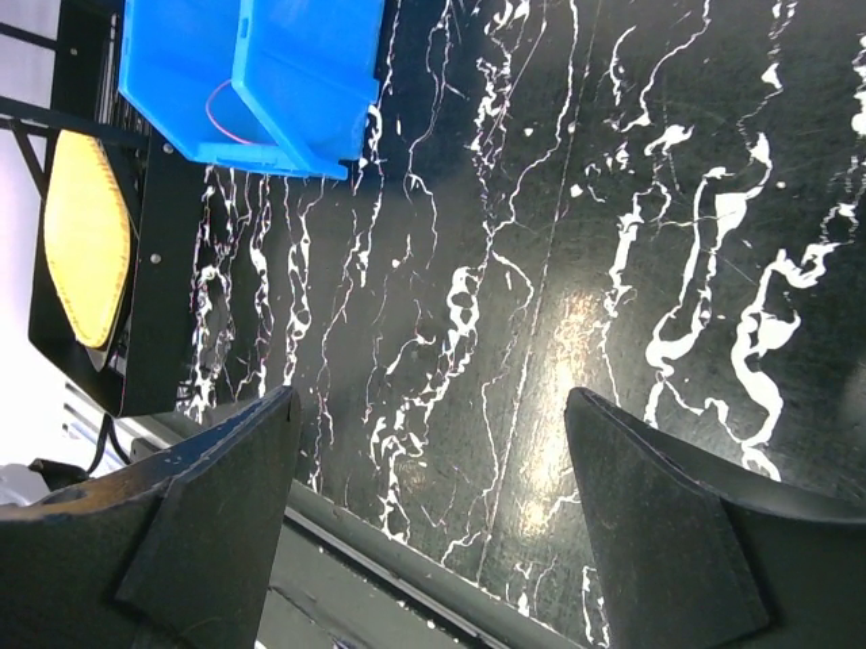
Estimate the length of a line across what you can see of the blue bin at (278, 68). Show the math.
Actual size ≈ 17.9 cm
Opposite edges: (121, 75), (376, 90)
Apparent size = √((376 − 121)² + (90 − 75)²) = 255 px
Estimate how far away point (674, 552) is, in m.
0.082
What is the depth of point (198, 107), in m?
0.412
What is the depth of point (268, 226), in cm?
45.9
